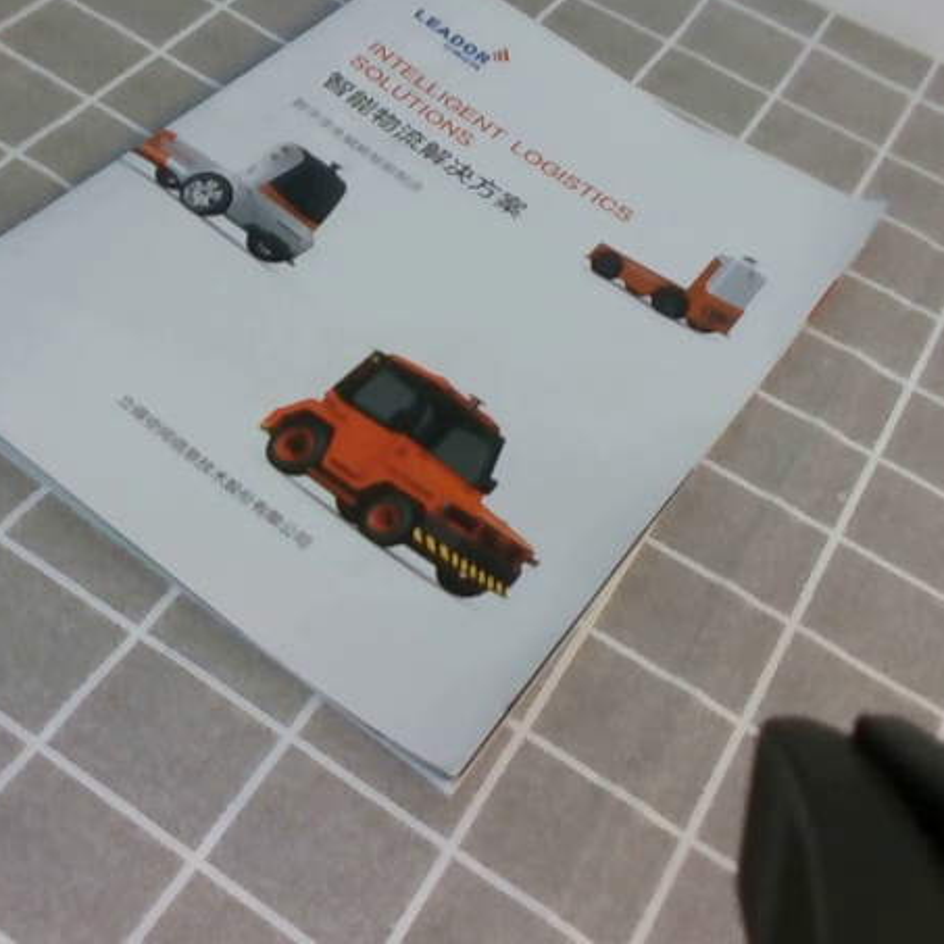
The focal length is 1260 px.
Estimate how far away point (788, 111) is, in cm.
52.9
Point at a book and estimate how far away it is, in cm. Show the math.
Pixel: (405, 340)
Opposite edges: (171, 123), (667, 501)
Size in the image = √((667 - 171)² + (501 - 123)²) = 624 px
True size ≈ 21.6 cm
Depth = focal length · true size / size in the image = 1260 · 21.6 / 624 = 43.6 cm
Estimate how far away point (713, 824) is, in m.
0.34
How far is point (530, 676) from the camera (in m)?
0.35
